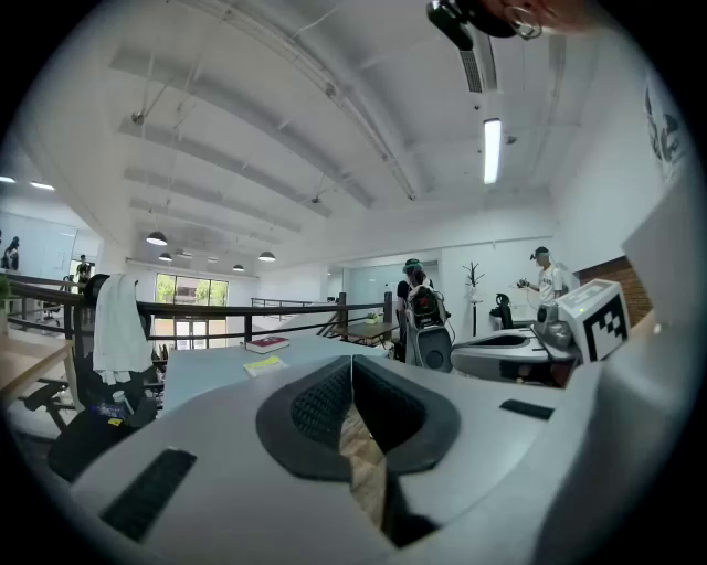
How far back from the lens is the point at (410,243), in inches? It's roughly 150.0 inches from the lens.
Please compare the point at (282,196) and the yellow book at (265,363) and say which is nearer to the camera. The closer one is the yellow book at (265,363).
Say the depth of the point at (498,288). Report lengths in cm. I'd estimate 255.9 centimetres.
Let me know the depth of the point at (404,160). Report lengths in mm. Close to 2549 millimetres.
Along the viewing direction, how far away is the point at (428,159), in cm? About 254.8 centimetres.
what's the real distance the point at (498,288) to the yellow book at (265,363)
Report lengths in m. It comes to 3.699 metres.
